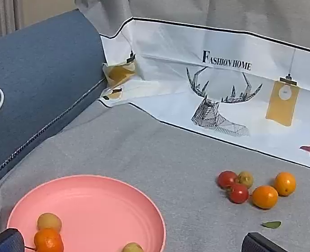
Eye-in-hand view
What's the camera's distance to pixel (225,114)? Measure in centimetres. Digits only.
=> 72.2
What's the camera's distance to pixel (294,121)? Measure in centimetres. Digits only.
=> 70.7
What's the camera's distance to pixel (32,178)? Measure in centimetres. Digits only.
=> 46.1
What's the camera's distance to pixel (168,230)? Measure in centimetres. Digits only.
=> 44.1
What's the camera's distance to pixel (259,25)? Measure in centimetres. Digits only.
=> 71.6
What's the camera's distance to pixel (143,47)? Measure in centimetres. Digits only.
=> 79.5
